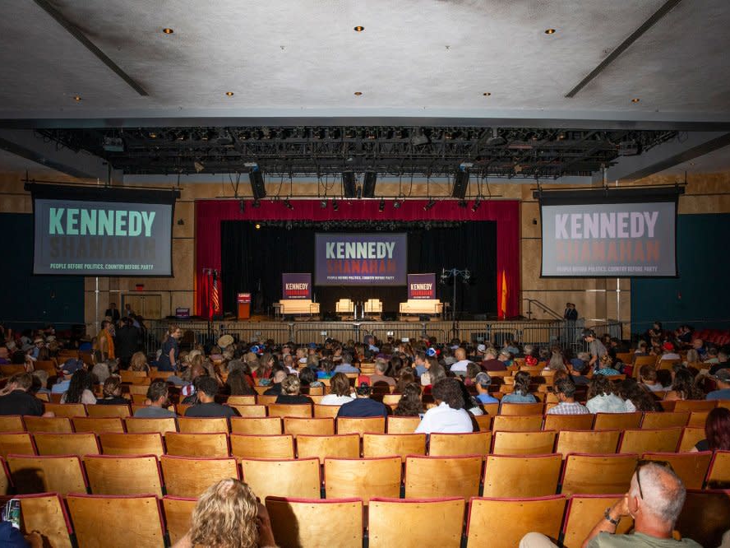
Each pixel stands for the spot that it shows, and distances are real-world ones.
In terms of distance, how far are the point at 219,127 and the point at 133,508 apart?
10.4m

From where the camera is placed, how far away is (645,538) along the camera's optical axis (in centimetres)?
215

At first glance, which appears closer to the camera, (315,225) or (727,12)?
(727,12)

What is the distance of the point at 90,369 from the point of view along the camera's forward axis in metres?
9.85

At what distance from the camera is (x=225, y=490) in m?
1.99

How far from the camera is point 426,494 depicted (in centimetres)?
352

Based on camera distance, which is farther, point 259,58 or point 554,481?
point 259,58

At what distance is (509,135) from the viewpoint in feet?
41.9

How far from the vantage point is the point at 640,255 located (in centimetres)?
1211

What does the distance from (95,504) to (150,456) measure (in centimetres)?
73

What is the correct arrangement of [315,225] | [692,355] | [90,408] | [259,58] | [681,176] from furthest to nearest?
[315,225], [681,176], [692,355], [259,58], [90,408]

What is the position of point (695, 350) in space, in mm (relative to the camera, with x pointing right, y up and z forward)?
(5630, -1311, 8964)

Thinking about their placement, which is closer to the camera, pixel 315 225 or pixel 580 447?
pixel 580 447

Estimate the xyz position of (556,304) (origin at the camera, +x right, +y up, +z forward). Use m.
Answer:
(6.71, -1.08, 18.42)

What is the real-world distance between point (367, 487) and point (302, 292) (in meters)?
18.0

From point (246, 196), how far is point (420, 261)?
25.0ft

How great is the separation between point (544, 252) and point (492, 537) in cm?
1033

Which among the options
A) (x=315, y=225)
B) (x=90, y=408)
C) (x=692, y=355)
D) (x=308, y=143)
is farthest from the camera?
(x=315, y=225)

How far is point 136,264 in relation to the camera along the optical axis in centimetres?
1221

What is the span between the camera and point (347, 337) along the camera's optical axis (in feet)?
57.6

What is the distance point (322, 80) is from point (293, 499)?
6.95 meters

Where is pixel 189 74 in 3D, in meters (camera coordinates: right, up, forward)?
(-2.66, 3.02, 8.03)

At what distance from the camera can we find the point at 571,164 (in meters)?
15.5
